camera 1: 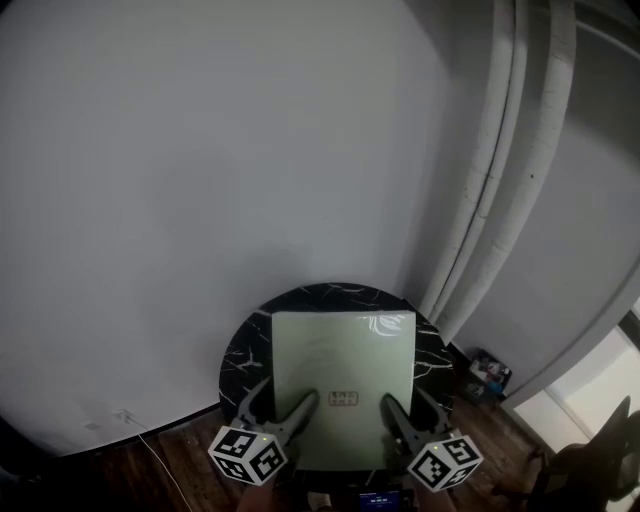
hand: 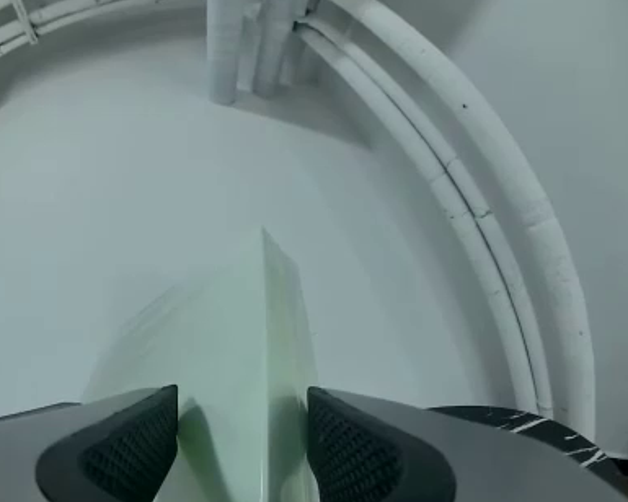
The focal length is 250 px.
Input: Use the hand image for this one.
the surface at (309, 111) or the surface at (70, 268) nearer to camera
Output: The surface at (70, 268).
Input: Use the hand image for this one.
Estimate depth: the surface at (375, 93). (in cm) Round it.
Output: 70 cm.
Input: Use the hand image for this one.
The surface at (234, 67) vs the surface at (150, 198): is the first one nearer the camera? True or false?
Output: False.
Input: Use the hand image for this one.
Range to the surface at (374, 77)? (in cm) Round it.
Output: 68 cm.
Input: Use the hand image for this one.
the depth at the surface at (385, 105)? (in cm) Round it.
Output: 69 cm.
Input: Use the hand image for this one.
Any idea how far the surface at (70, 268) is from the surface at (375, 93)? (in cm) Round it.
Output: 105 cm.
